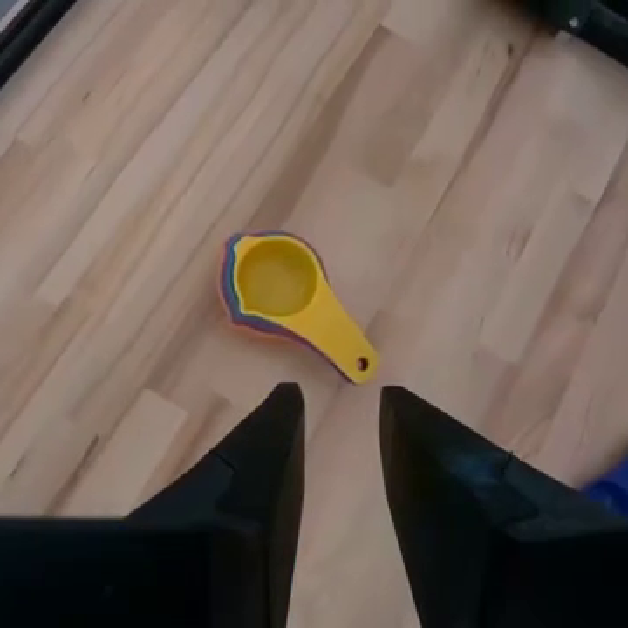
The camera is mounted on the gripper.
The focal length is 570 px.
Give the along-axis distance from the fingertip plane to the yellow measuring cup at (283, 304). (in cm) 31.7
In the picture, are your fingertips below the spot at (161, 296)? yes
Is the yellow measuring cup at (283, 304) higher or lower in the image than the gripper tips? higher
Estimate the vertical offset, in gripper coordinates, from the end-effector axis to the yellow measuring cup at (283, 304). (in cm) down by 8.2
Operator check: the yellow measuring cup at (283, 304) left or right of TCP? left
